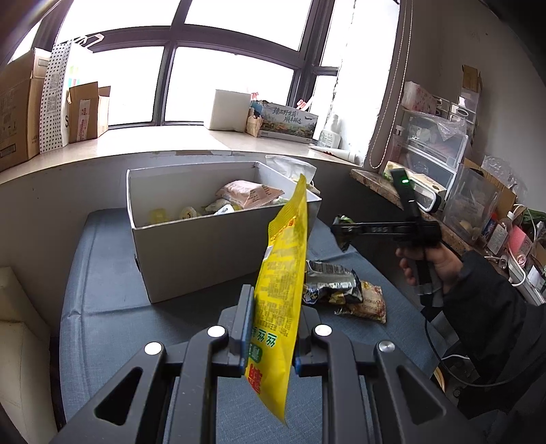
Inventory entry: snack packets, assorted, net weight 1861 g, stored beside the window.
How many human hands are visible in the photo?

One human hand is visible.

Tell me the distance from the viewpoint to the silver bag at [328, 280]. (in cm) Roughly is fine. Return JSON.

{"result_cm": 31}

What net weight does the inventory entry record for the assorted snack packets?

1861 g

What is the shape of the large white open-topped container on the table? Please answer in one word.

Rectangular

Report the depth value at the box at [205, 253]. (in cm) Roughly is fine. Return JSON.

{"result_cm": 25}

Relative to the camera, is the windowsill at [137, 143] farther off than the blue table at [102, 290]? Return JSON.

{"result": true}

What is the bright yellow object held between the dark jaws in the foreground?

It is a yellow packet that resembles a snack bag.

